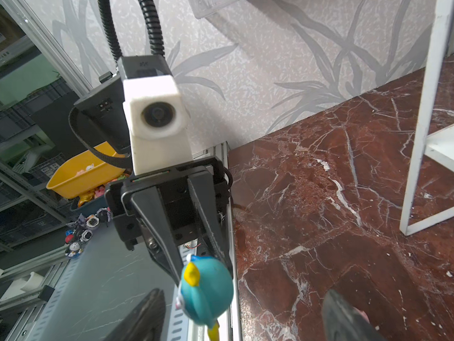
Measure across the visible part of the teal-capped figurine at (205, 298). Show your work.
Actual size ≈ 2.6 cm
Edge pixels: (178, 290), (229, 306)
Size in the image = √((229 - 178)² + (306 - 290)²) = 53 px
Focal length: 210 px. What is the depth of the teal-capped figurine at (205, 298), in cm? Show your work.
Distance = focal length × actual size / size in the image = 210 × 2.6 / 53 = 10.3 cm
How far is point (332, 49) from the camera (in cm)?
60.2
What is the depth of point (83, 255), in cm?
60.2
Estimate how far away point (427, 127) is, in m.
0.20
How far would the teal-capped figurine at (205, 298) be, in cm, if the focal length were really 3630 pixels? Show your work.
Distance = focal length × actual size / size in the image = 3630 × 2.6 / 53 = 178.1 cm
